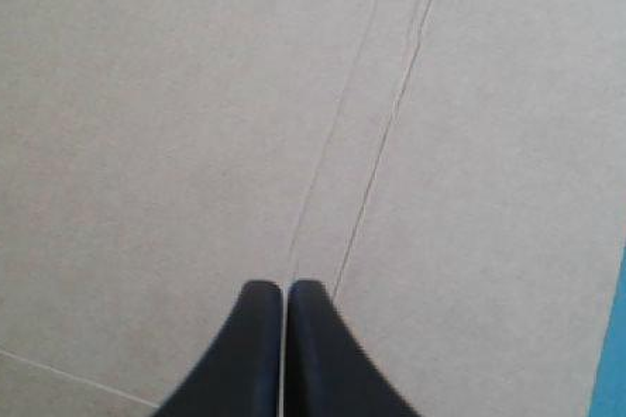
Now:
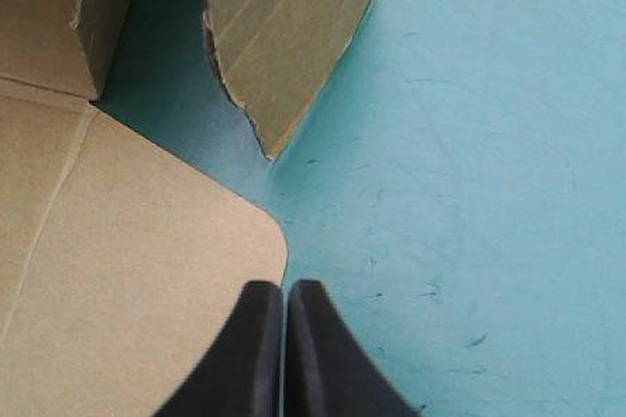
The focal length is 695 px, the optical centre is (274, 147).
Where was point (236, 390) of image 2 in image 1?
on the gripper
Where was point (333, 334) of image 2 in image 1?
on the gripper
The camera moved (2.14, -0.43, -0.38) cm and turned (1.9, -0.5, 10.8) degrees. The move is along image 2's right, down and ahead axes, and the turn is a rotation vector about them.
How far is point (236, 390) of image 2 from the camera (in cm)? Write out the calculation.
Match in image 1: it moves with the camera, so can't triangulate
Depth ~ 8.3 cm
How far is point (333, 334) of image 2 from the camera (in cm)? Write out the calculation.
Match in image 1: it moves with the camera, so can't triangulate
Depth ~ 9.8 cm
